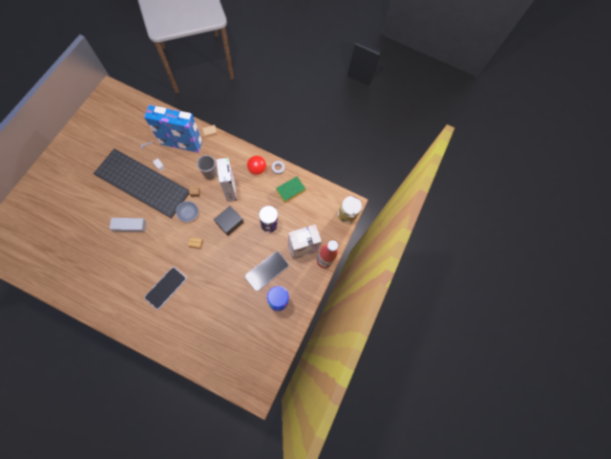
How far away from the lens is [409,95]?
2.573 metres

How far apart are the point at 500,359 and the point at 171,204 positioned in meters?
1.941

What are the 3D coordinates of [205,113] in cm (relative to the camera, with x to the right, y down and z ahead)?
(-65.8, -76.5, 242.2)

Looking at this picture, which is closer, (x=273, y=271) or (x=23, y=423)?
(x=273, y=271)

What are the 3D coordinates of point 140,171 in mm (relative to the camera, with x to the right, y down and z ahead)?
(-641, -225, 1428)

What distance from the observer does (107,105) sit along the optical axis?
4.996ft

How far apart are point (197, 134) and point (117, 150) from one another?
329mm

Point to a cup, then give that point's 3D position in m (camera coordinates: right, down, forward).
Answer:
(207, 164), at (-0.382, -0.252, 1.434)

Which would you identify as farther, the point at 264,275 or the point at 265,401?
the point at 264,275

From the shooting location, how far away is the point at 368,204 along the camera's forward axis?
230.8 cm

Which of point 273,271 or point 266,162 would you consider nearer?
point 273,271

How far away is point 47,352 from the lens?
1935 mm

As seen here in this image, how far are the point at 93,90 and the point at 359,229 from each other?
60.24 inches

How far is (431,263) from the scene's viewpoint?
2.220 metres

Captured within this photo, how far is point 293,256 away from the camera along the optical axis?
133.6 centimetres

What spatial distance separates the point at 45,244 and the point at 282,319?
90.5 cm

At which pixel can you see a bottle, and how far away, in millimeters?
(327,254), 1222 millimeters

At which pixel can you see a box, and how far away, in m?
[304, 242], 1.243 m

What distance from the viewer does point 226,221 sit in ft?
4.452

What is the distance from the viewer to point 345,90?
8.363ft

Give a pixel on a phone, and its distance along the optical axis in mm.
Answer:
(165, 288), 1312 mm
